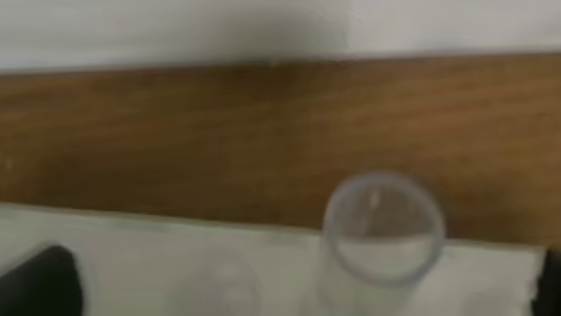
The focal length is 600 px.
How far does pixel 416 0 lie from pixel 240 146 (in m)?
0.093

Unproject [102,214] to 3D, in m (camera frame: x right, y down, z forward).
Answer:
(-0.067, 0.021, 0.233)

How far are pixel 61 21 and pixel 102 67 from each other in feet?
0.099

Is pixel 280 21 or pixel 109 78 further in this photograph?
pixel 109 78

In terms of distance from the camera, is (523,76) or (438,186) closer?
(438,186)

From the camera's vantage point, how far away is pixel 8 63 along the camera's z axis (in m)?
0.267

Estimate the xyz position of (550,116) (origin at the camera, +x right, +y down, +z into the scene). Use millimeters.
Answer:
(116, -18, 250)

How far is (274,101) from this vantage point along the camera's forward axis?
0.842ft

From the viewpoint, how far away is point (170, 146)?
0.810ft

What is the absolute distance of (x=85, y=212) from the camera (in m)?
0.233

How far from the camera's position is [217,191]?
23.6 centimetres

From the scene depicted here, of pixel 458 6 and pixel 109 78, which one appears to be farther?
pixel 109 78

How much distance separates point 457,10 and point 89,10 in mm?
151

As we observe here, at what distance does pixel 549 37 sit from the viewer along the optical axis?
0.261m

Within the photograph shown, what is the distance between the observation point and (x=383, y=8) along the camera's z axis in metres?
0.241

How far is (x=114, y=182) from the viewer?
0.240 metres

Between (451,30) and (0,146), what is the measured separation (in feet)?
0.639

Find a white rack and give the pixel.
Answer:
[179, 250]
